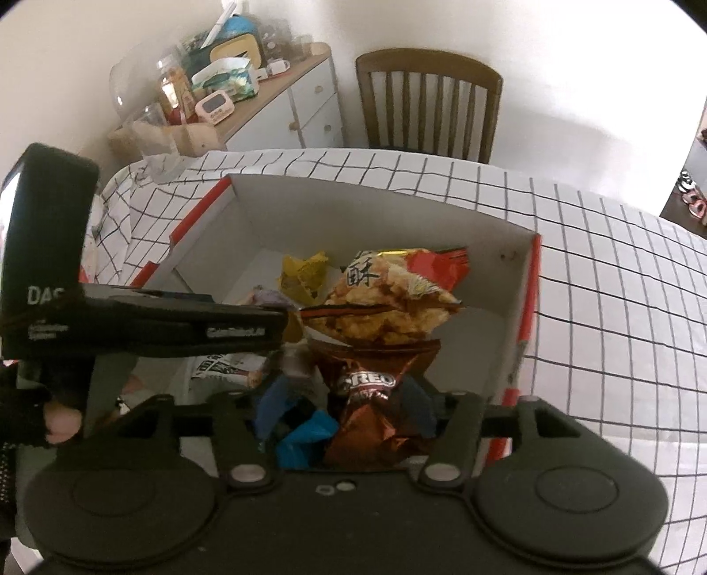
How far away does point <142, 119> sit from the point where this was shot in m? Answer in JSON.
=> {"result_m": 0.415}
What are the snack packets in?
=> The snack packets are in an open box with red edges.
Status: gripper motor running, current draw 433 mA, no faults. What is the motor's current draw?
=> 433 mA
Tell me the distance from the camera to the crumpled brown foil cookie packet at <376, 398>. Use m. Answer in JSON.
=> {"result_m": 0.170}
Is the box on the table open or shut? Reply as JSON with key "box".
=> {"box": "open"}
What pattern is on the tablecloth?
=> Dark grid lines on white
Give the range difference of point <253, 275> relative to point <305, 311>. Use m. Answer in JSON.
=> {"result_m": 0.129}
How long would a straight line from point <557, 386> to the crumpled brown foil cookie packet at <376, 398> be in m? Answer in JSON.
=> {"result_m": 0.172}
